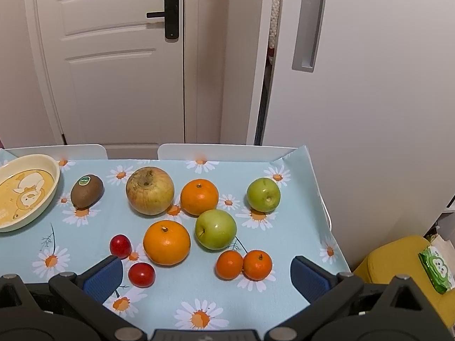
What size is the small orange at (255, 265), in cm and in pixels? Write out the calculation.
True size ≈ 3.7 cm
Edges: (243, 265), (272, 265)
Size in the image = 272 − 243 = 29 px
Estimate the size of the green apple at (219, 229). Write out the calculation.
True size ≈ 5.5 cm
Edges: (194, 229), (236, 229)
Size in the image = 236 − 194 = 42 px
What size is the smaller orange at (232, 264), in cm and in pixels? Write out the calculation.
True size ≈ 3.3 cm
Edges: (215, 264), (242, 264)
Size in the image = 242 − 215 = 27 px
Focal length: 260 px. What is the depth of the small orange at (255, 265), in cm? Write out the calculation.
Depth = focal length × true size ÷ size in the image = 260 × 3.7 ÷ 29 = 33.2 cm
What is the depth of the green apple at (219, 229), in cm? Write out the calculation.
Depth = focal length × true size ÷ size in the image = 260 × 5.5 ÷ 42 = 34.0 cm
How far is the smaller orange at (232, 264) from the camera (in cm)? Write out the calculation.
Depth = focal length × true size ÷ size in the image = 260 × 3.3 ÷ 27 = 31.8 cm
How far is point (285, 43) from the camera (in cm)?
40.5
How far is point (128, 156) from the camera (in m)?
1.558
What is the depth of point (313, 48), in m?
0.407
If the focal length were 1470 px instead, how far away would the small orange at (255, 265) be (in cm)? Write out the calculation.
Depth = focal length × true size ÷ size in the image = 1470 × 3.7 ÷ 29 = 187.6 cm
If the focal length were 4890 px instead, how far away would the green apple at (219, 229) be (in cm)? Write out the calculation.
Depth = focal length × true size ÷ size in the image = 4890 × 5.5 ÷ 42 = 640.4 cm
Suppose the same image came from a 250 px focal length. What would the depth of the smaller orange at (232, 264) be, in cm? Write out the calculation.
Depth = focal length × true size ÷ size in the image = 250 × 3.3 ÷ 27 = 30.6 cm
